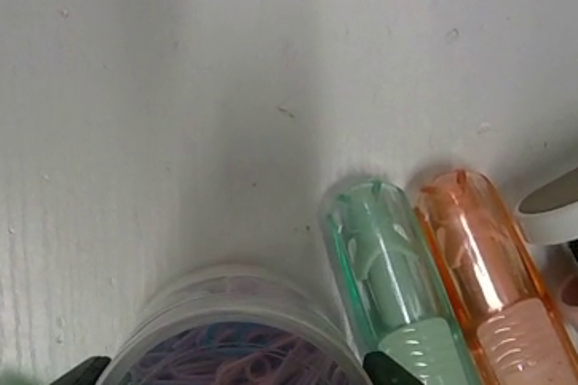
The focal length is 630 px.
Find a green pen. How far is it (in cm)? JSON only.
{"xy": [403, 315], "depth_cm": 15.6}
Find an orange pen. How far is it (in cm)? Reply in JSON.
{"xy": [537, 382], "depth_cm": 15.9}
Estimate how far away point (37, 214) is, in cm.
15.9
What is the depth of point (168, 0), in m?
0.150
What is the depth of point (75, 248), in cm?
16.1
